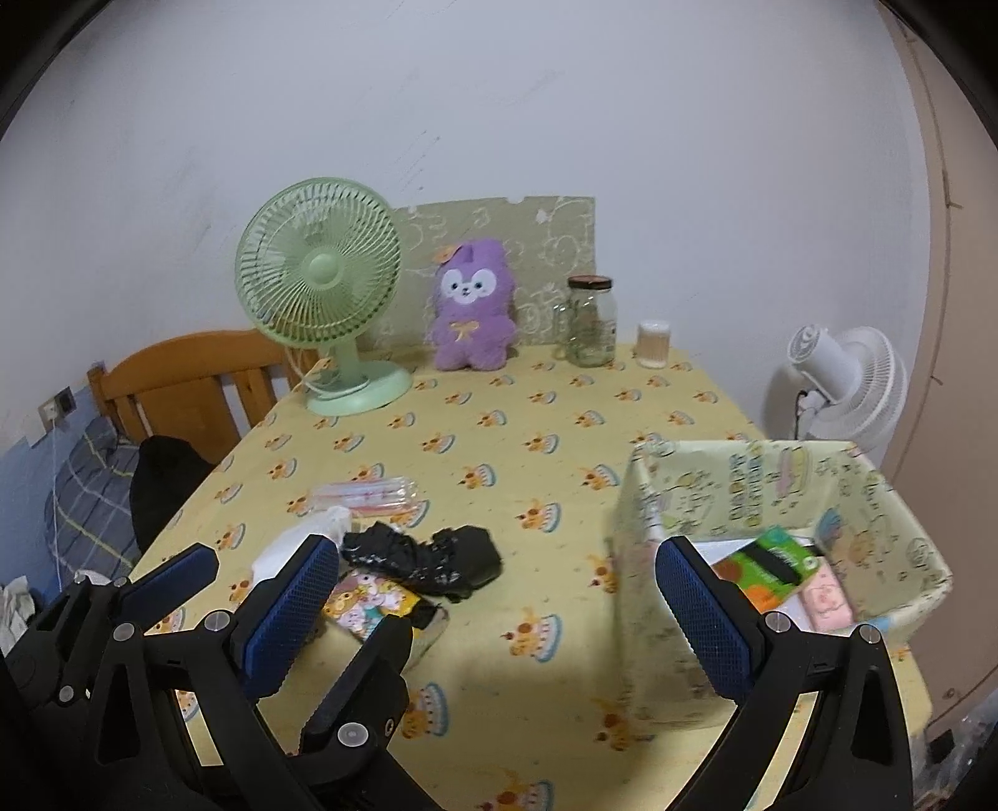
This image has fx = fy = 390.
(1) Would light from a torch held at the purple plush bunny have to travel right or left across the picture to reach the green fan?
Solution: left
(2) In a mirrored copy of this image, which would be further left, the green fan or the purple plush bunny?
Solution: the purple plush bunny
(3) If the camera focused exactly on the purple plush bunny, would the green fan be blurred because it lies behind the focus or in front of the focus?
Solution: in front of the focus
